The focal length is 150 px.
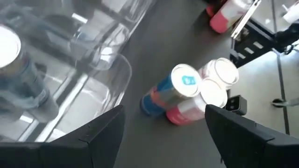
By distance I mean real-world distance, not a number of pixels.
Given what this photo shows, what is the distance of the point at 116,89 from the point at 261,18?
346.0 centimetres

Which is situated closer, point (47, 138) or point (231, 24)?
point (47, 138)

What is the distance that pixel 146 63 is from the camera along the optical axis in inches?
14.45

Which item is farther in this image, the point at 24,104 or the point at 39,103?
the point at 39,103

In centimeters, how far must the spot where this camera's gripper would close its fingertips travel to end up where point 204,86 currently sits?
15.3

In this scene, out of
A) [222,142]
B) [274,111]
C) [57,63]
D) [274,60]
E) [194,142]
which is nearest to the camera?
[222,142]

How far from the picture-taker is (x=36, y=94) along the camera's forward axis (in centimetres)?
21.2

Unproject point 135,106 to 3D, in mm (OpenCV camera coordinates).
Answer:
(-32, 44, 314)

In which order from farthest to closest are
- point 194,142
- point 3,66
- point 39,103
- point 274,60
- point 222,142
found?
point 274,60
point 194,142
point 39,103
point 3,66
point 222,142

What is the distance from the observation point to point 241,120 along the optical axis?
77mm

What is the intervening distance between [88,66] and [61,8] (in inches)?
6.19

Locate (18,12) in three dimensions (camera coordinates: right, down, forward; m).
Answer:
(-0.262, -0.144, 0.297)

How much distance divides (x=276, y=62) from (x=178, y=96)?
2883 mm

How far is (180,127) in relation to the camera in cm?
33.4

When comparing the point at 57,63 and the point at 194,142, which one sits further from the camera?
the point at 194,142

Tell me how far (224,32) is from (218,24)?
55 mm

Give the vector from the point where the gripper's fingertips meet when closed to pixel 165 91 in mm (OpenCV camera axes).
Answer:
(12, -10, 117)

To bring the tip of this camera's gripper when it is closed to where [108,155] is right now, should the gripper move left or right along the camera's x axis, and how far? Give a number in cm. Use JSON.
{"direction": "left", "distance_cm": 3.3}

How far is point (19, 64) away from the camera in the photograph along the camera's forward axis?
0.149m

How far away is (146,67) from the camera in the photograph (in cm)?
36.2

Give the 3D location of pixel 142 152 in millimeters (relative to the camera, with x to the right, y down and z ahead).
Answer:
(-16, 127, 284)

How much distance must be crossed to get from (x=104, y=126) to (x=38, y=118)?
238mm

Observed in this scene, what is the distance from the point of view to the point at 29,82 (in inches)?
7.12

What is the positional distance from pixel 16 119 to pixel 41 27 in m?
0.186

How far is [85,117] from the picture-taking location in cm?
27.2

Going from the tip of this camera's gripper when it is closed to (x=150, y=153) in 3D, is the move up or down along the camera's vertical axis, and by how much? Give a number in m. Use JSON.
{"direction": "down", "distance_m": 0.112}

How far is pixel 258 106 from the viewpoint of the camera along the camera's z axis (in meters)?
1.772
